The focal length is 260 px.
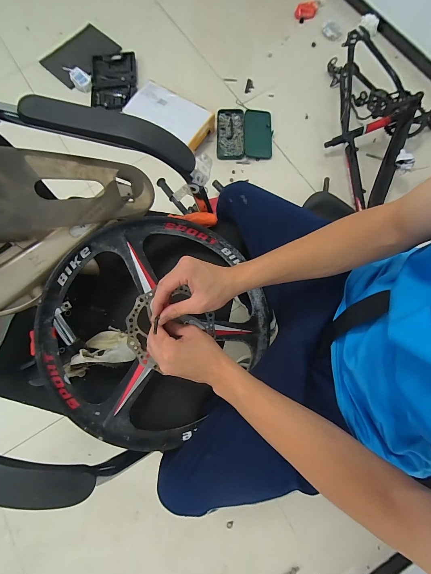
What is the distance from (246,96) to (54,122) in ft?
3.76

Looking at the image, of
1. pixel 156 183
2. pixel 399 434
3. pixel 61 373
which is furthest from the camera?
pixel 156 183

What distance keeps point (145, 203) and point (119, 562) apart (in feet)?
3.54

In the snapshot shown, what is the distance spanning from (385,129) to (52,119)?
49.64 inches

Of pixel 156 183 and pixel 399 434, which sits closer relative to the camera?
pixel 399 434

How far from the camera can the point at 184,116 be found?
1.20 meters

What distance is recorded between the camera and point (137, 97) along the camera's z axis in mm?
1133

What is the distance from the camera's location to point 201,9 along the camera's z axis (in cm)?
132.9

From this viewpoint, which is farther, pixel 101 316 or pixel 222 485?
pixel 101 316

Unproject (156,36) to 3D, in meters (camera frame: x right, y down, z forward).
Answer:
(-0.283, -1.193, 1.334)

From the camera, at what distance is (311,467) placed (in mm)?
264

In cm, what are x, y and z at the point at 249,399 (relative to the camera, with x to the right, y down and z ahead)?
(4.3, 14.5, 31.5)

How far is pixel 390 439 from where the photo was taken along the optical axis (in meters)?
0.34

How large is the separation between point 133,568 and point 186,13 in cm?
227.6

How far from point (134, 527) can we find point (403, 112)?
182.7cm

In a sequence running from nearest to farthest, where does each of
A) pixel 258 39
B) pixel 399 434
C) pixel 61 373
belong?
pixel 399 434 → pixel 61 373 → pixel 258 39

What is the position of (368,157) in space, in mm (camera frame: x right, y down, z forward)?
(667, -556, 1172)

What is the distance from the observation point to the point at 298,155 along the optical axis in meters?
1.21

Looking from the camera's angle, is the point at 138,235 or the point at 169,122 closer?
the point at 138,235

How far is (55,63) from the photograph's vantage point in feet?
4.11

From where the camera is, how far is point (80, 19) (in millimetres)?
1342

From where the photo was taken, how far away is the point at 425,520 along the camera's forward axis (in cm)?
20.6

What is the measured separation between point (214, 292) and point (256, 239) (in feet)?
0.84
